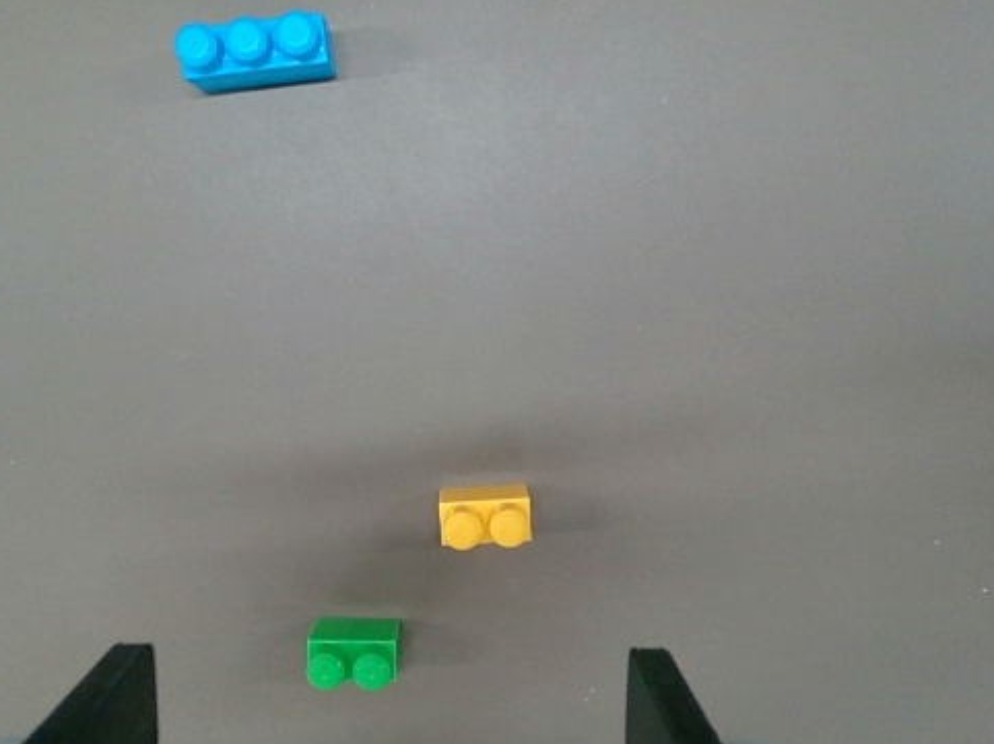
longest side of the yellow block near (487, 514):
2.4 in
